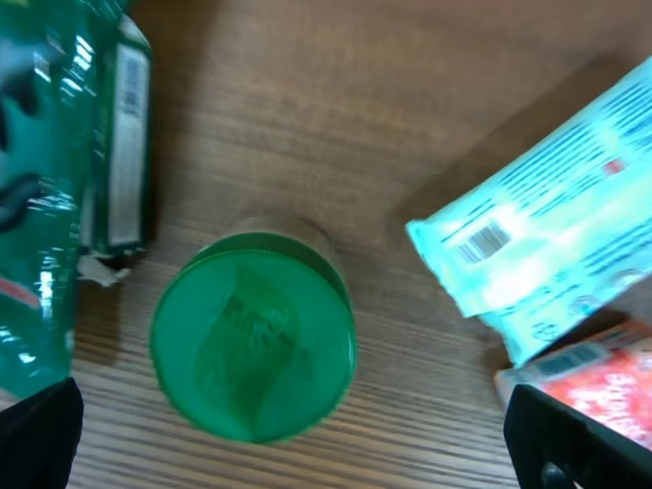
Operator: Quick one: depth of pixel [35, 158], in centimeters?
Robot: roughly 16.2 centimeters
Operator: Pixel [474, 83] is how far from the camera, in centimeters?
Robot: roughly 20.1 centimeters
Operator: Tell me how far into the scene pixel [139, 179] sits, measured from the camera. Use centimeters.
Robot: roughly 19.2 centimeters
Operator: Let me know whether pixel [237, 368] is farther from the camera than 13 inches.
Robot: no
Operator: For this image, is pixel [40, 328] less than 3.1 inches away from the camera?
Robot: no
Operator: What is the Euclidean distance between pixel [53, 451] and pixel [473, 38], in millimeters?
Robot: roughly 211 millimeters
